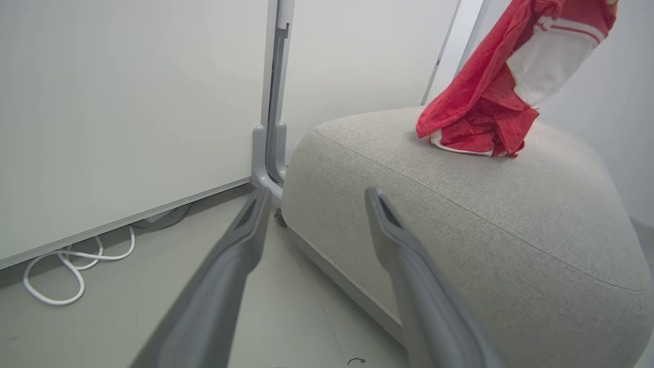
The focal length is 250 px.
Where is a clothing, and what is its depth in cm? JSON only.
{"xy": [480, 102], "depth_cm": 38.7}
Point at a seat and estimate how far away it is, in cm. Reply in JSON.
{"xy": [459, 230], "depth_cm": 30.7}
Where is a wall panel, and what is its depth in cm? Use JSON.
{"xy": [128, 128], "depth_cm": 46.2}
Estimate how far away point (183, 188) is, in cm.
60.7
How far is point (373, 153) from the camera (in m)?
0.40
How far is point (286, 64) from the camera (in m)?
0.67
